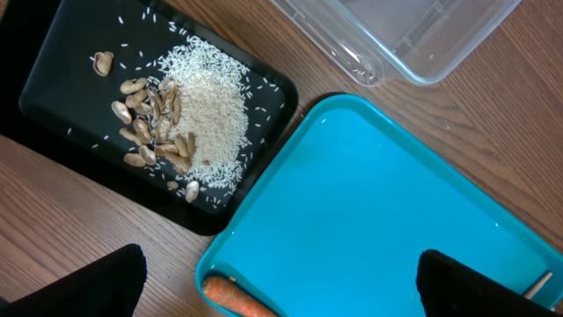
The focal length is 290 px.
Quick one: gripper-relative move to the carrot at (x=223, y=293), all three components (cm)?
6.8 cm to the left, 21.5 cm down, 15.8 cm forward

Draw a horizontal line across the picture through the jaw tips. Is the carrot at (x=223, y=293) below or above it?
below

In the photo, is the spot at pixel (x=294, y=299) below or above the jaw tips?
below

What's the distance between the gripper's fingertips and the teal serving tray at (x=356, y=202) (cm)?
26.3 cm

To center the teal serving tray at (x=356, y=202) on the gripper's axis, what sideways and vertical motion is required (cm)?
8.9 cm to the right, 12.4 cm down

